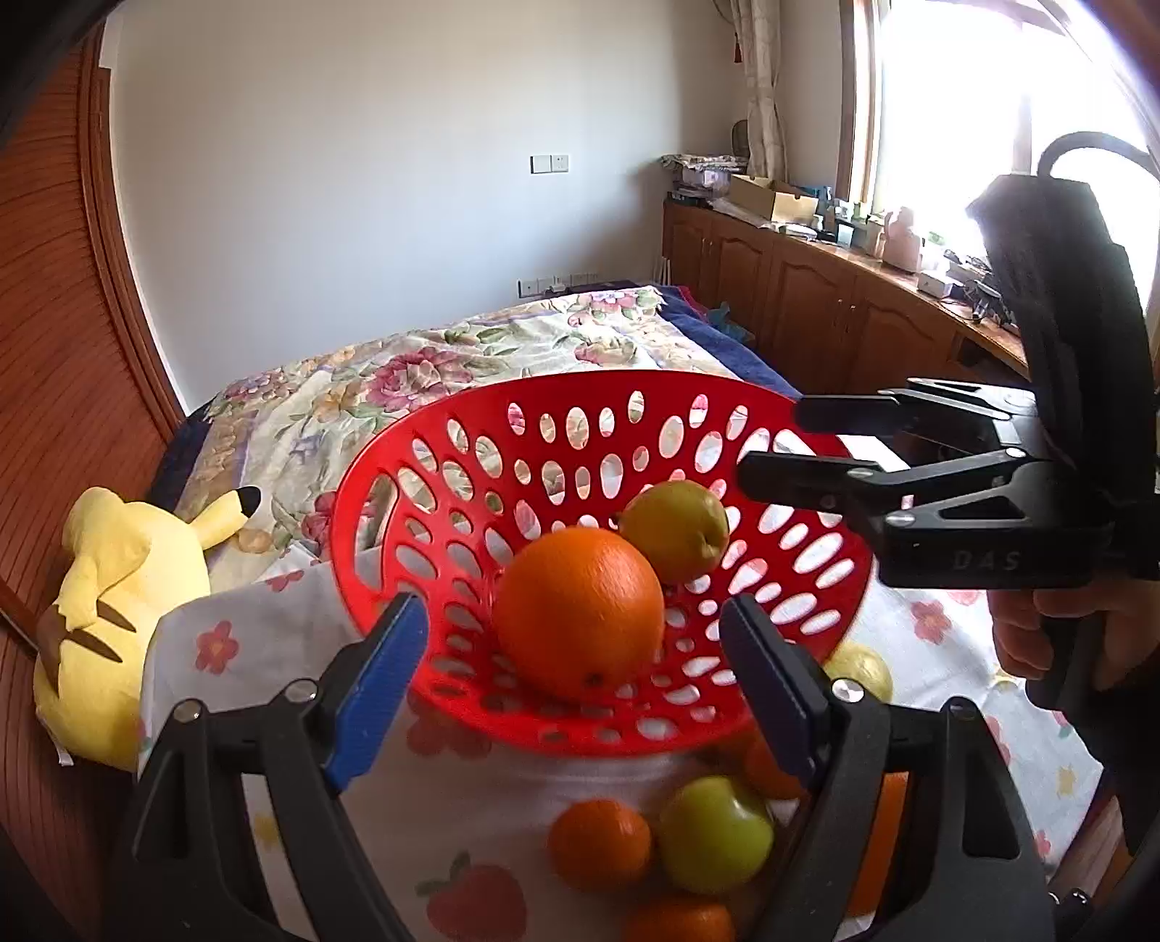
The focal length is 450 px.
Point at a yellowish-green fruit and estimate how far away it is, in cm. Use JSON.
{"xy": [678, 524], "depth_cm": 22.2}
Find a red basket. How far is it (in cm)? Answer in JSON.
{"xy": [489, 469], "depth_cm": 27.4}
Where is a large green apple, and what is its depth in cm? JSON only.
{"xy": [715, 835], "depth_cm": 11.8}
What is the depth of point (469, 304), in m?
1.863
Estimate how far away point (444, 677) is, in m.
0.152
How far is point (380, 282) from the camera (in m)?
1.629
